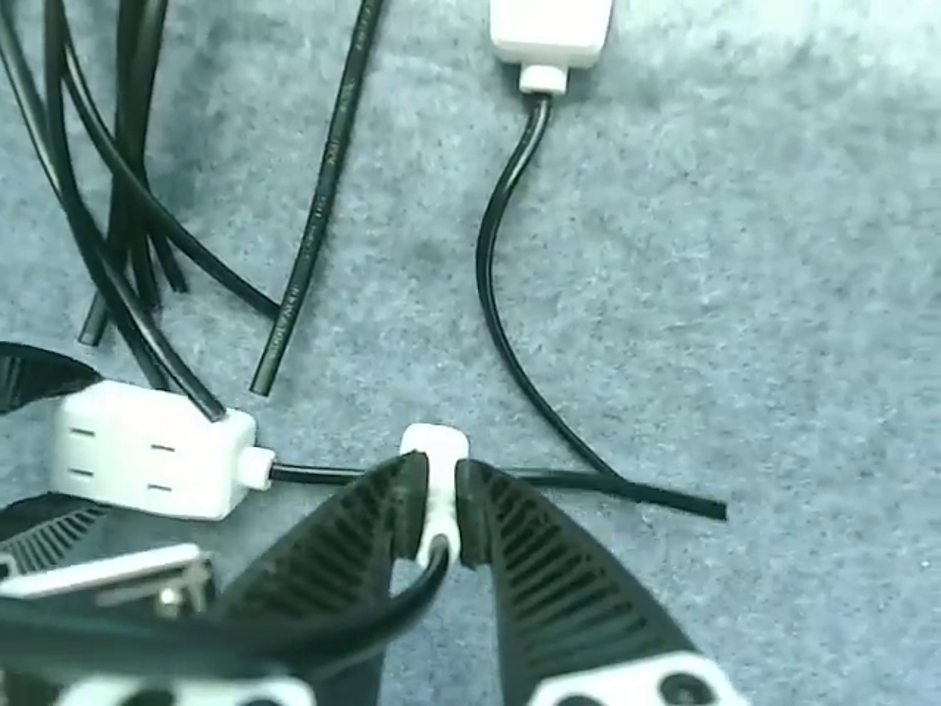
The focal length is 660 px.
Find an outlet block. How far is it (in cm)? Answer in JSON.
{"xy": [149, 449], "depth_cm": 17.0}
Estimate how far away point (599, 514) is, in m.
0.197
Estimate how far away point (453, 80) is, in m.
0.175
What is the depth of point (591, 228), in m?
0.181
